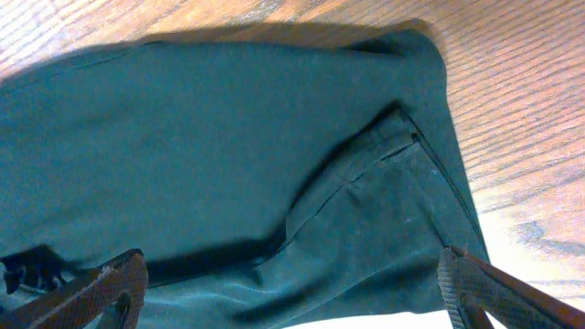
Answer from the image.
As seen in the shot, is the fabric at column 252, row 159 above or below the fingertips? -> Above.
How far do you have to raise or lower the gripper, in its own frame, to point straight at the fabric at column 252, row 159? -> Down: 2.2 cm.
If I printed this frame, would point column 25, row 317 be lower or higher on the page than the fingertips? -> Lower.
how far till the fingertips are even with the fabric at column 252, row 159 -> 13.9 cm.
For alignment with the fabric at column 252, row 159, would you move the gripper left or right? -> Left.
